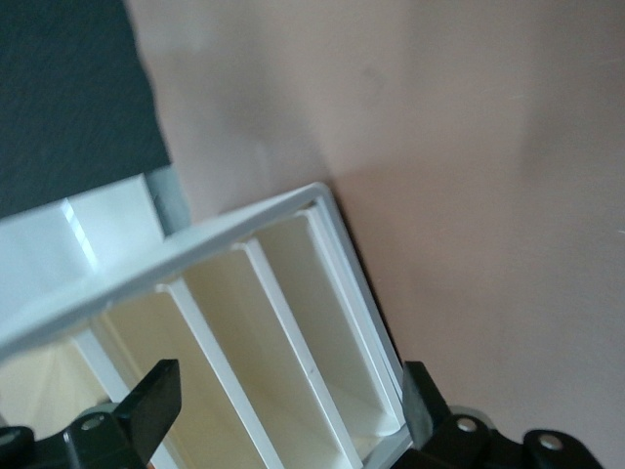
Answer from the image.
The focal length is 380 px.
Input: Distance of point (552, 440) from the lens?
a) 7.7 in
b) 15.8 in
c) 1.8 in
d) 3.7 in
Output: d)
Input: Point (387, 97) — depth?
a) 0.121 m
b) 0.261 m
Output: b)
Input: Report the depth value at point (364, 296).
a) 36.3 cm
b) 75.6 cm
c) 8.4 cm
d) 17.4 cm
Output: a)
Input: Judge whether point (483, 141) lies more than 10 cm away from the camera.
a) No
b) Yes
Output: b)
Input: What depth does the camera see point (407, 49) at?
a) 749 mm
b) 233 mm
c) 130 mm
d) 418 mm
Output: b)
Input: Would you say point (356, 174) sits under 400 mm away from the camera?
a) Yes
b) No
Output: a)
